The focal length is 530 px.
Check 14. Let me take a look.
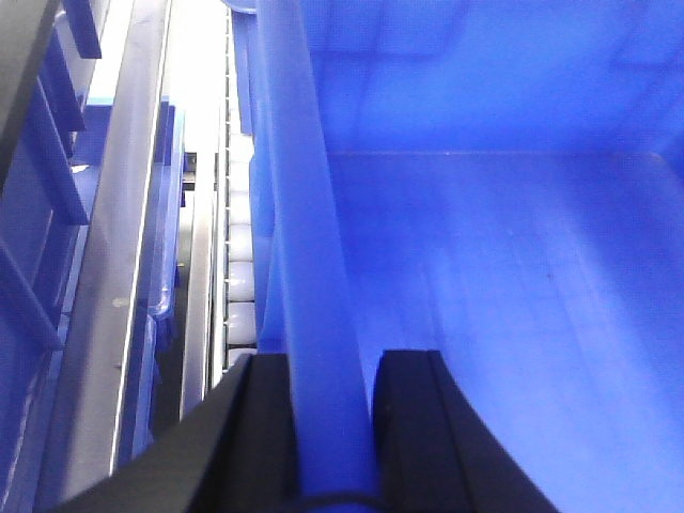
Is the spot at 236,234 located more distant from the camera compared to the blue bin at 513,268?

Yep

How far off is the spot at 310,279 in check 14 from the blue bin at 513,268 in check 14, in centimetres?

Approximately 25.3 centimetres

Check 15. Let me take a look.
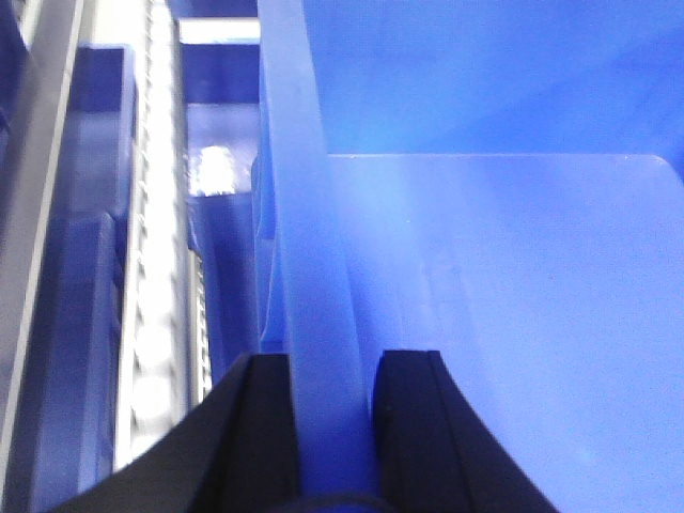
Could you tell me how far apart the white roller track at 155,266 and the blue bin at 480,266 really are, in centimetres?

Approximately 22.9 centimetres

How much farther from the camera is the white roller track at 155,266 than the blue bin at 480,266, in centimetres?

Approximately 6.1 centimetres

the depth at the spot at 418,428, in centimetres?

Approximately 8.4 centimetres

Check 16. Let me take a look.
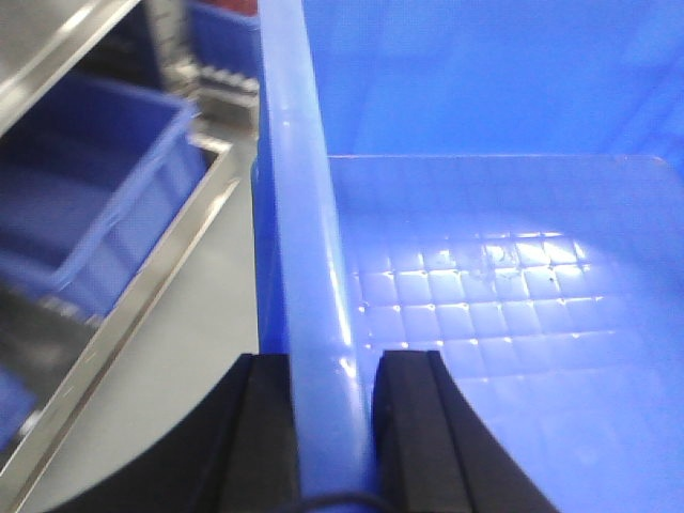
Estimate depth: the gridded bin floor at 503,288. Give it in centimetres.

Approximately 31.8 centimetres

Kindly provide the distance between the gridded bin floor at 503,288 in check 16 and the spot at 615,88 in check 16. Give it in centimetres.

Approximately 13.7 centimetres

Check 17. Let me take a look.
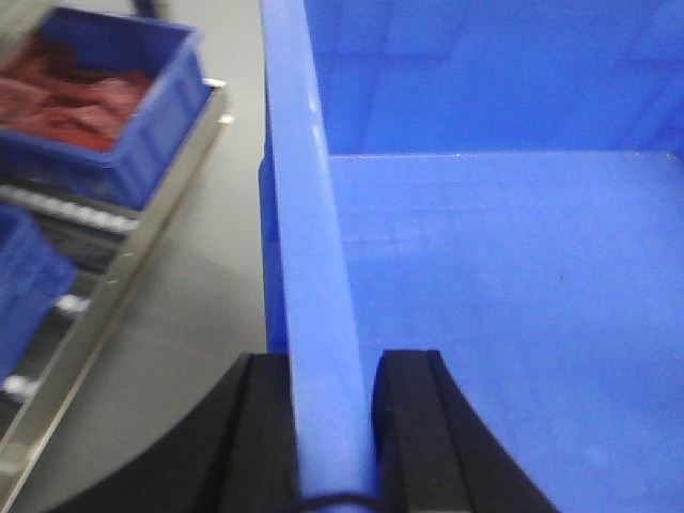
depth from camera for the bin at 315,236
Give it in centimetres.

Approximately 12.0 centimetres

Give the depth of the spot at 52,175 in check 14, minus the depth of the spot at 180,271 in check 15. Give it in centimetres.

-5.3 centimetres

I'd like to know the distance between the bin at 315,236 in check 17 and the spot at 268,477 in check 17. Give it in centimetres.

Approximately 5.3 centimetres

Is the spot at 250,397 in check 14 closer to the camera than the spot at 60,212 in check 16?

Yep

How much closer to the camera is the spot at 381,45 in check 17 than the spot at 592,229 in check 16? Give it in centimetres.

7.0 centimetres

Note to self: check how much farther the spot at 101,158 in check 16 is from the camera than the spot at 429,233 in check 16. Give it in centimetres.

Approximately 69.4 centimetres

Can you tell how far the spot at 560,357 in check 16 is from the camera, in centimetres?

Approximately 29.6 centimetres

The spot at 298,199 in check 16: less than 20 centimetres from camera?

Yep

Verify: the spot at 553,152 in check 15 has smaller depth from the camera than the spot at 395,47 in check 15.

Nope

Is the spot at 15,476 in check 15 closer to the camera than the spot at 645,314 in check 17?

Yep

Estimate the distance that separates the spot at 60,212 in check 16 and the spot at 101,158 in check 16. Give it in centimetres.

Approximately 13.2 centimetres

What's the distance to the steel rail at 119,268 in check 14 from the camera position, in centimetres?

Approximately 36.5 centimetres

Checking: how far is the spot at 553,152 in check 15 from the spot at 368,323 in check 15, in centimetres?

Approximately 19.0 centimetres

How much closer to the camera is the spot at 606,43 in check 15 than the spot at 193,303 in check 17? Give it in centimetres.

78.6 centimetres

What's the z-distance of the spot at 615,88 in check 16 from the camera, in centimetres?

Approximately 31.9 centimetres

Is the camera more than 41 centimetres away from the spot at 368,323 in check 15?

Nope

